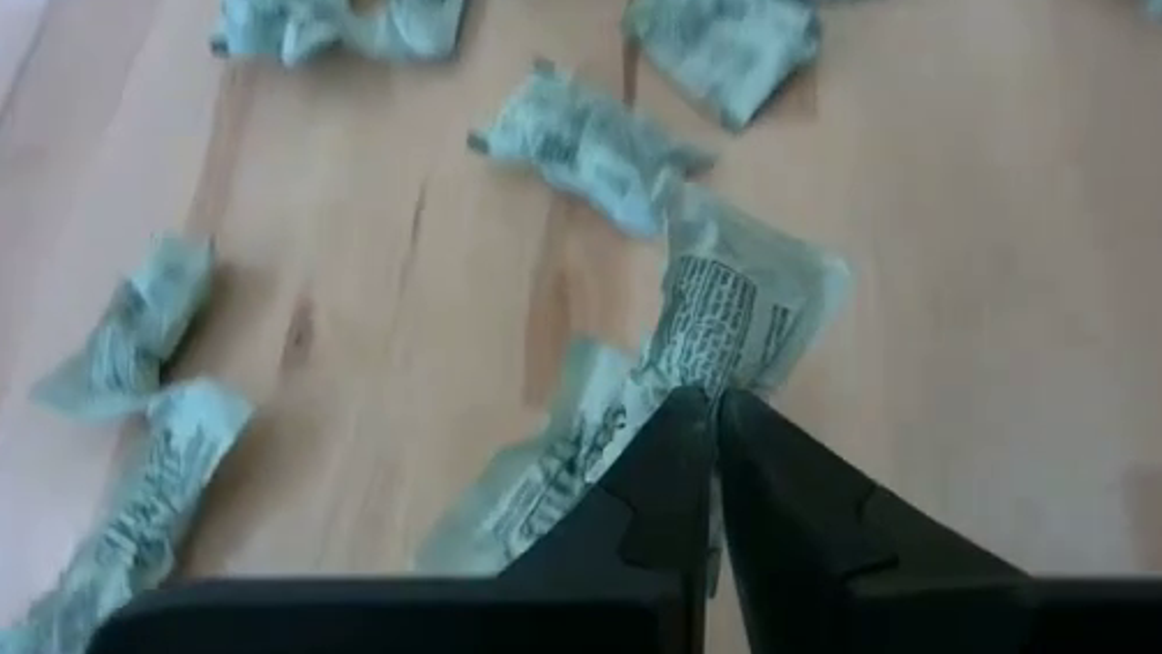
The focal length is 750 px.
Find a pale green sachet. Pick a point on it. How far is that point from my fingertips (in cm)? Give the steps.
Where the fingertips would meet: pixel (715, 422), depth ≈ 11.0 cm
Pale green sachet: pixel (98, 387), depth ≈ 17.8 cm
Forward = object depth - fingertip depth = 17.8 - 11.0 = 6.8 cm
Right of the fingertips ≈ -14.2 cm
Down from the fingertips ≈ 0.4 cm
Distance = √(forward² + right² + down²) = √(6.8² + (-14.2)² + 0.4²) = 15.7 cm
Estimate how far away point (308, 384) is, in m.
0.175
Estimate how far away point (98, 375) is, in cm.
17.9
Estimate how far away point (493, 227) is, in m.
0.179
